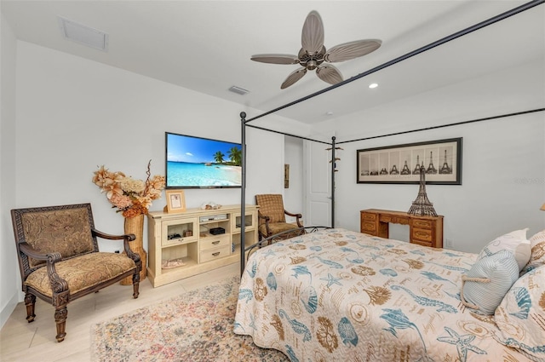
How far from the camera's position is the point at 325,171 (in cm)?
483

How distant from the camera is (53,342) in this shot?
5.41 feet

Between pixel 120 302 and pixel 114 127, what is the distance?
206cm

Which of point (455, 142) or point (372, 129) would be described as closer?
point (455, 142)

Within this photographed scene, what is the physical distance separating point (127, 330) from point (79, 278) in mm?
584

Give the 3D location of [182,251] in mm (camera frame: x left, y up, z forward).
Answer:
(1348, -1060, 3176)

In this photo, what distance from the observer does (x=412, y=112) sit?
11.7 feet

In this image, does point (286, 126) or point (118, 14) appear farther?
point (286, 126)

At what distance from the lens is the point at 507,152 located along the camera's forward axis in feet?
9.07

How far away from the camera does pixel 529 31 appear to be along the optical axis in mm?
2039

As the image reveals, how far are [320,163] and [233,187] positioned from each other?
7.37ft

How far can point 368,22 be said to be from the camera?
1909 mm

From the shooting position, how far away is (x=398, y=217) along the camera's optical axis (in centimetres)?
332

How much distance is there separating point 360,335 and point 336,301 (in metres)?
0.17

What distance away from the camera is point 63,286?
165 centimetres

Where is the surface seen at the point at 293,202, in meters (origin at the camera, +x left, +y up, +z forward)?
(-0.55, -0.56, 5.55)

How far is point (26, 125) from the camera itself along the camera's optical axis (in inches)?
87.4

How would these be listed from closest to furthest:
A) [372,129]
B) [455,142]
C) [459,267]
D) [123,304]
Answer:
[459,267]
[123,304]
[455,142]
[372,129]

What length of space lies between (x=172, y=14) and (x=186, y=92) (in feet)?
4.98

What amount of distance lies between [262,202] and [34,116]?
3.17 meters

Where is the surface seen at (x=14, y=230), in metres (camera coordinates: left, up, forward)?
(2.40, -0.46, 1.97)

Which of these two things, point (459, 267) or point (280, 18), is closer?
point (459, 267)

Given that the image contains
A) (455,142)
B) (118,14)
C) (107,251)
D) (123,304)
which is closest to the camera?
(118,14)
